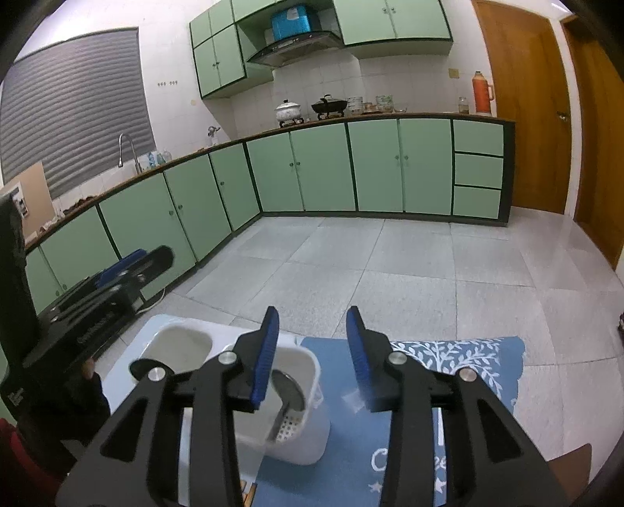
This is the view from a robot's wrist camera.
(1) depth from camera for the spot at (x=461, y=270)
Solution: 1.09 m.
(2) depth from camera for the spot at (x=259, y=321)
Solution: 1.06 m.
(3) depth from camera for the spot at (x=315, y=78)
Solution: 1.79 m.
(4) depth from camera for the spot at (x=270, y=202)
Solution: 2.15 m.
(5) depth from camera for the spot at (x=305, y=96)
Solution: 1.93 m.
(6) depth from camera for the spot at (x=165, y=313)
Solution: 1.21 m.
(7) Work out how far the spot at (x=142, y=83) is from the camera's viewpoint.
Solution: 1.27 m.
